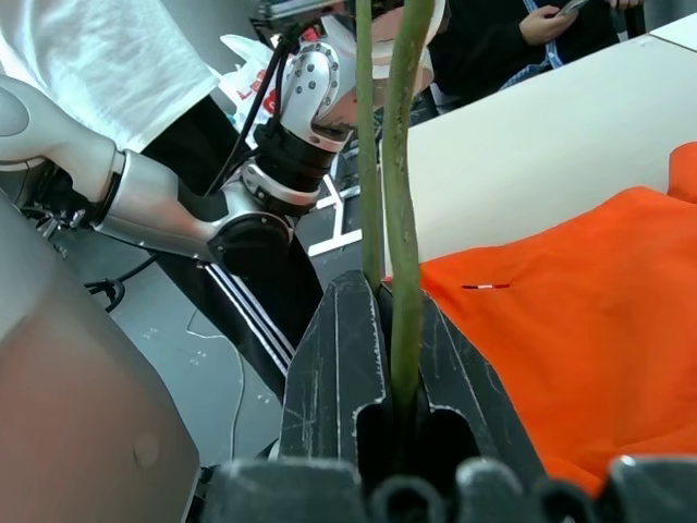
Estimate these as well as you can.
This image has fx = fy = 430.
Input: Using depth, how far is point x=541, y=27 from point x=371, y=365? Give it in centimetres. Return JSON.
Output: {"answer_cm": 139.7}
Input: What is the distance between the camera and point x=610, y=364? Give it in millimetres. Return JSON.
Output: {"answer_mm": 243}
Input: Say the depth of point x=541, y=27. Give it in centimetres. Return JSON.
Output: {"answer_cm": 116.9}
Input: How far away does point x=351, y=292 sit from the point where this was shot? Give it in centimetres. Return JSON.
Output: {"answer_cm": 7.7}
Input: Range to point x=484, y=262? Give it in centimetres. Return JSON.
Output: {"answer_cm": 34.3}
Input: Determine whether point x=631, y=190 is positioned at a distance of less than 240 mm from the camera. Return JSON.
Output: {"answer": false}
